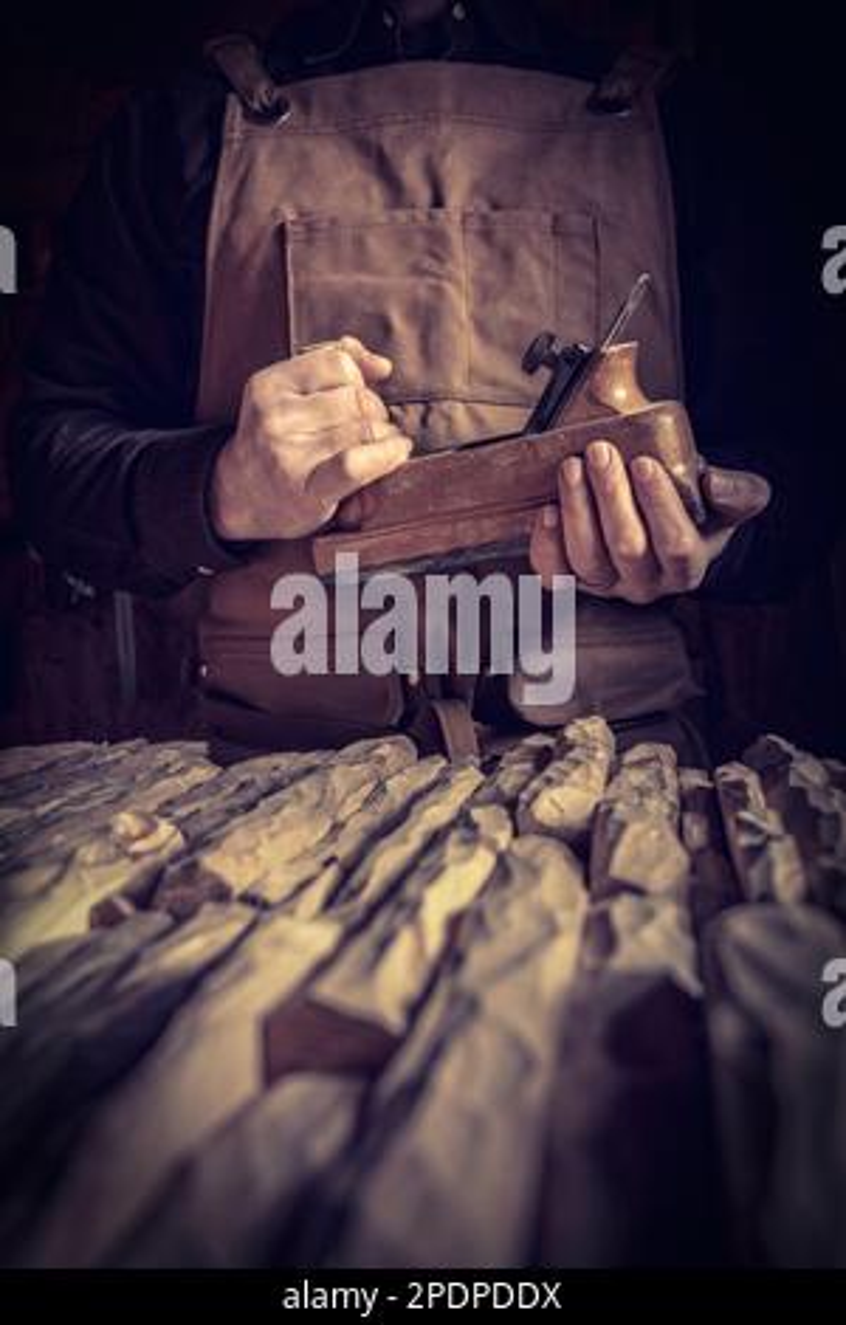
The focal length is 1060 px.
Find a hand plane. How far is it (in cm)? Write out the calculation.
Location: (520, 463)
Edges: (320, 573), (678, 401)
Apparent size = sqrt((678 - 320)**2 + (573 - 401)**2) = 397 px
Real size ~ 21.3 cm
Distance = focal length * real size / apparent size = 1060 * 21.3 / 397 = 56.9 cm
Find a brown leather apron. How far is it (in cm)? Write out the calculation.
Location: (452, 317)
Edges: (368, 734), (463, 69)
Apparent size = sqrt((463 - 368)**2 + (734 - 69)**2) = 672 px
Real size ~ 44.6 cm
Distance = focal length * real size / apparent size = 1060 * 44.6 / 672 = 70.4 cm
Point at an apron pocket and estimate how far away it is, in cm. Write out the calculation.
Location: (444, 294)
Edges: (286, 286), (599, 300)
Apparent size = sqrt((599 - 286)**2 + (300 - 286)**2) = 313 px
Real size ~ 20.6 cm
Distance = focal length * real size / apparent size = 1060 * 20.6 / 313 = 69.8 cm
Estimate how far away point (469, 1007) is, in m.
0.324
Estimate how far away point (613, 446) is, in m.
0.546
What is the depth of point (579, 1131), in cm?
30.6
